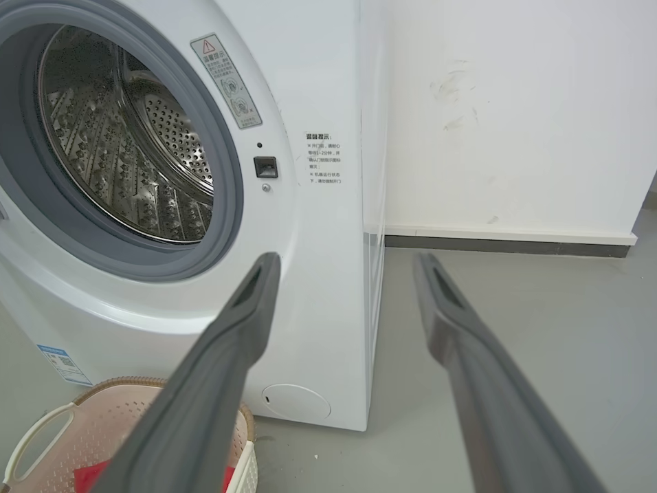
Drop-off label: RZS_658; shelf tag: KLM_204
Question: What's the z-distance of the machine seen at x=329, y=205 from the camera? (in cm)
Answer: 33.3 centimeters.

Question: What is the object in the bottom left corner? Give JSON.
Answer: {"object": "laundry basket"}

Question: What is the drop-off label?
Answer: The drop-off label is RZS_658.

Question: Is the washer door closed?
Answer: No, the washer's round opening is uncovered and its drum is in view.

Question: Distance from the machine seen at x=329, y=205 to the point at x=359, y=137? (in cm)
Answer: 7.3 centimeters.

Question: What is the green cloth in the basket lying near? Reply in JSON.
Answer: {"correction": "The cloth in the basket is red, not green", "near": "a white front-loading washing machine"}

